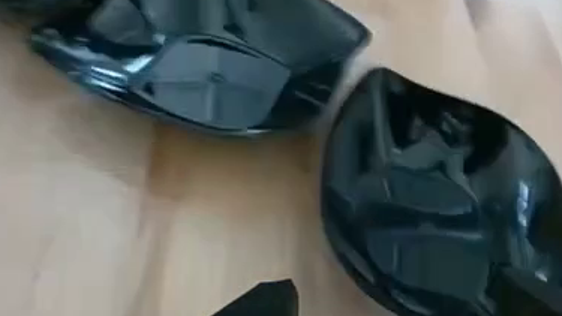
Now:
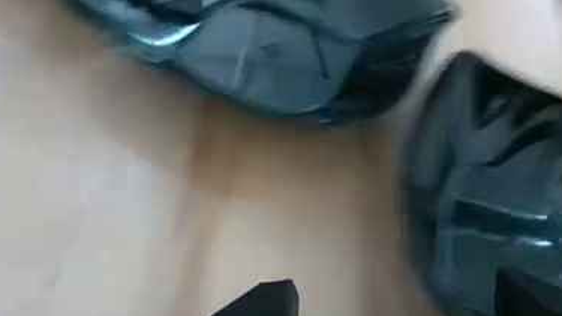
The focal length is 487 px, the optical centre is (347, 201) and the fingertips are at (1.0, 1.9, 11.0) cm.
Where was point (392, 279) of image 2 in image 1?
[323, 266]
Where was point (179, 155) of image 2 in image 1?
[138, 171]
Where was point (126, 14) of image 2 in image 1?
[88, 56]
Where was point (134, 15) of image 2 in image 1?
[94, 57]
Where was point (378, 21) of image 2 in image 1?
[304, 49]
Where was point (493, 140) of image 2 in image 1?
[405, 142]
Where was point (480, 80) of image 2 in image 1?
[389, 92]
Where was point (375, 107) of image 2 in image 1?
[298, 118]
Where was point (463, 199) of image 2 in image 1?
[382, 193]
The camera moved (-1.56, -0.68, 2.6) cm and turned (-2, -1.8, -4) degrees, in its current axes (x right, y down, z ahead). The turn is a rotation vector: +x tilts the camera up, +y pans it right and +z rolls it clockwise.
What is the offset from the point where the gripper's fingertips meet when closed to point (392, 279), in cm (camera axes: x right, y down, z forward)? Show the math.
Match in image 1: (323, 266)
Lens distortion: small
Without the rotation = (323, 266) rotated by (2, 1.8, 4) degrees = (335, 247)
Disparity in x = 335 − 392 = -57 px
Pixels from centre = 335 − 347 = -12 px
Depth = (focal length × move right − pixels from centre × move ahead) ÷ disparity = (487 × (-1.56) − (-12) × 2.6) ÷ (-57) = (-759.72 − (-31.2)) ÷ (-57) = -728.52 ÷ (-57) = 12.8 cm
Right of the camera = (x − centre x) × depth ÷ focal length = (392 − 347) × 12.8 ÷ 487 = 1.2 cm
Down from the camera = (y − centre y) × depth ÷ focal length = (279 − 201) × 12.8 ÷ 487 = 2.1 cm
From the fingertips = (right, down, depth) − fingertips = (1.2, 2.1, 12.8) − (1.0, 1.9, 11.0) = (0.2, 0.2, 1.8) cm
Between the fingers? no
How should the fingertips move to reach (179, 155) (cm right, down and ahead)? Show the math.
Match in image 1: (138, 171)
Lens distortion: small
Without the rotation = (138, 171) rotated by (2, 1.8, 4) degrees = (158, 141)
Disparity in x = 158 − 179 = -21 px
Pixels from centre = 158 − 347 = -189 px
Depth = (focal length × move right − pixels from centre × move ahead) ÷ disparity = (487 × (-1.56) − (-189) × 2.6) ÷ (-21) = (-759.72 − (-491.4)) ÷ (-21) = -268.32 ÷ (-21) = 12.8 cm
Right of the camera = (x − centre x) × depth ÷ focal length = (179 − 347) × 12.8 ÷ 487 = -4.4 cm
Down from the camera = (y − centre y) × depth ÷ focal length = (155 − 201) × 12.8 ÷ 487 = -1.2 cm
From the fingertips = (right, down, depth) − fingertips = (-4.4, -1.2, 12.8) − (1.0, 1.9, 11.0) = (-5.4, -3.1, 1.8) cm
Between the fingers? no
